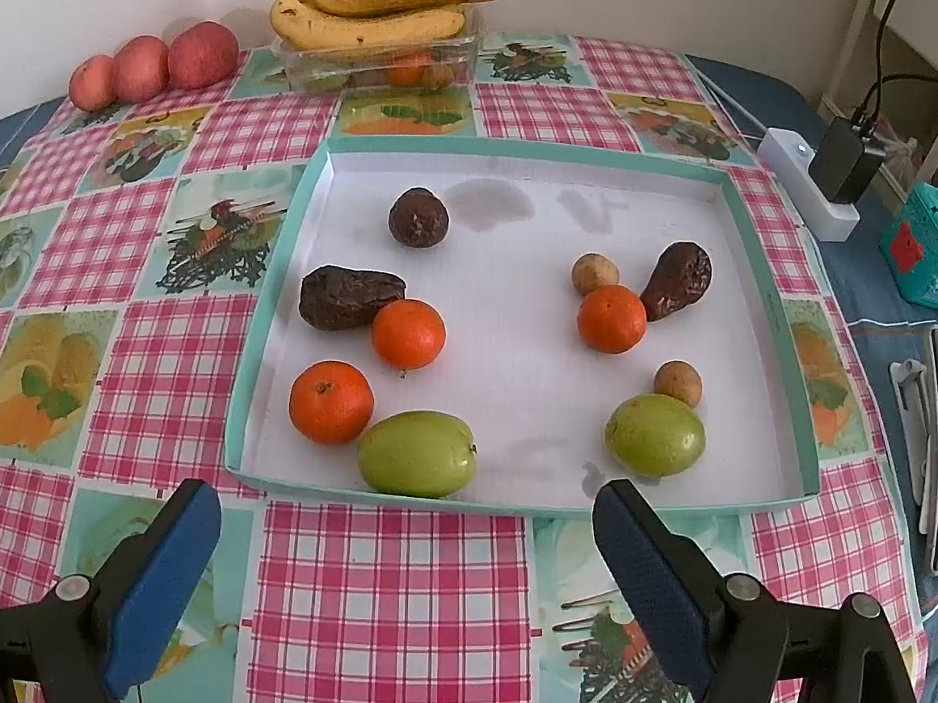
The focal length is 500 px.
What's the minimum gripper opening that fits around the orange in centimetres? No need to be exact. 4 centimetres
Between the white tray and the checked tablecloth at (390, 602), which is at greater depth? The white tray
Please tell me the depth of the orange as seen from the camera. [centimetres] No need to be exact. 21 centimetres
